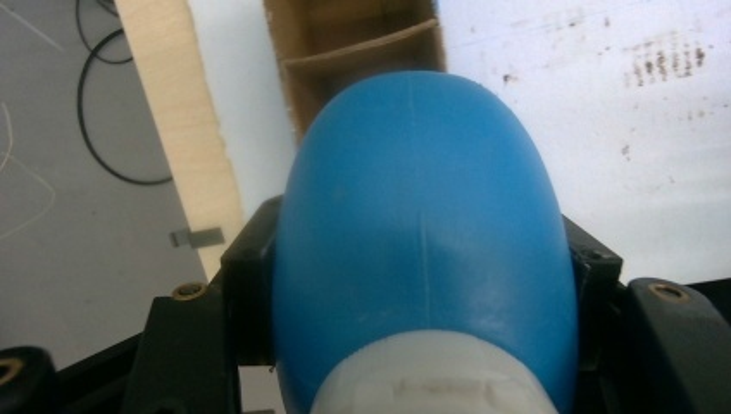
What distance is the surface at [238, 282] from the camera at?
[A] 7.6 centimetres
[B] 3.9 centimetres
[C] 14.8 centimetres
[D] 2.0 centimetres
A
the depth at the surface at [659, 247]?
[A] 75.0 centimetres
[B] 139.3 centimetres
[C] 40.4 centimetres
C
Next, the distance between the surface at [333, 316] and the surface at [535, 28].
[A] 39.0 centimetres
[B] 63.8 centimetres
A
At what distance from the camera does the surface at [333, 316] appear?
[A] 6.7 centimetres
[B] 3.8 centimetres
A
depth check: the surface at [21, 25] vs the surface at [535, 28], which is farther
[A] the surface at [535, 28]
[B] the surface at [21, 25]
B
